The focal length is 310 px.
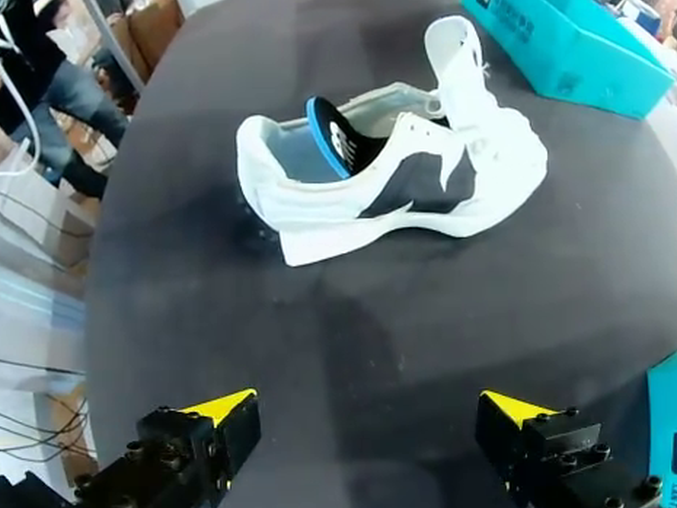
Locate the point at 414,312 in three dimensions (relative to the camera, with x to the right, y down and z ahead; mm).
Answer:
(64, 49, 248)

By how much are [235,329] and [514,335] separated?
0.820 feet

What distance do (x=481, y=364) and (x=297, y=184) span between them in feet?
0.668

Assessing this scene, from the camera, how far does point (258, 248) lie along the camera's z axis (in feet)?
0.927

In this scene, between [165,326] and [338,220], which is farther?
[165,326]

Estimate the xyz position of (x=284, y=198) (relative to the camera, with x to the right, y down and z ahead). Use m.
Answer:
(-0.036, -0.037, 0.199)

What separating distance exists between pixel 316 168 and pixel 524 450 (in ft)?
0.680

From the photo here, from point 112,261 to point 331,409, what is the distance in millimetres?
303

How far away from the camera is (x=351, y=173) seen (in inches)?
7.65

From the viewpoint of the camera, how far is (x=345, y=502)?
7.58 inches

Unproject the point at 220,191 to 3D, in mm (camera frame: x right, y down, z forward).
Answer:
(-129, -70, 312)

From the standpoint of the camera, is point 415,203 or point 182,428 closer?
point 182,428

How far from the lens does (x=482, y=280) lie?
0.831ft

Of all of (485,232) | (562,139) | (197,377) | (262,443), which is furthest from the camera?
(562,139)

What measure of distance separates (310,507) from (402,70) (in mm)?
516

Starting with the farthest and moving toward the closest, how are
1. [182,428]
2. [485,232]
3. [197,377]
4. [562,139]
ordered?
[562,139], [485,232], [197,377], [182,428]

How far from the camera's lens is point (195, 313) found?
0.867ft

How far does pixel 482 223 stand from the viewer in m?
0.258

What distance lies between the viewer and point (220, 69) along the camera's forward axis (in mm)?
413

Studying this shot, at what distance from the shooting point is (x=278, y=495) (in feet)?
0.650

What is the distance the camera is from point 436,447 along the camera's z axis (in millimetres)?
204

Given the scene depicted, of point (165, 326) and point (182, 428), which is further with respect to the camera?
point (165, 326)

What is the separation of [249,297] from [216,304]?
0.035 meters
